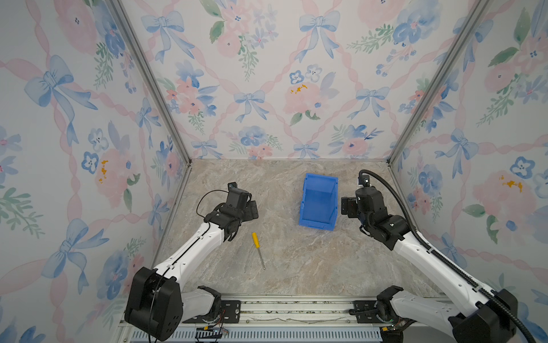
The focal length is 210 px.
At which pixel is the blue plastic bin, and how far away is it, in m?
(320, 197), 1.064 m
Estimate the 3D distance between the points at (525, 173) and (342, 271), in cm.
62.2
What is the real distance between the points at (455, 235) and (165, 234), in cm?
122.0
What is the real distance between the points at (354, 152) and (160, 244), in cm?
110.2
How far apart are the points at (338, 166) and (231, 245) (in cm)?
70.8
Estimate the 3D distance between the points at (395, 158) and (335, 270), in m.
0.75
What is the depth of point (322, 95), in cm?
96.7
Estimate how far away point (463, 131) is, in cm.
78.5
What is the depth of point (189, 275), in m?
0.48
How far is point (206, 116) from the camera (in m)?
1.05
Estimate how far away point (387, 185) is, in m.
0.53
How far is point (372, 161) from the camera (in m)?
1.22
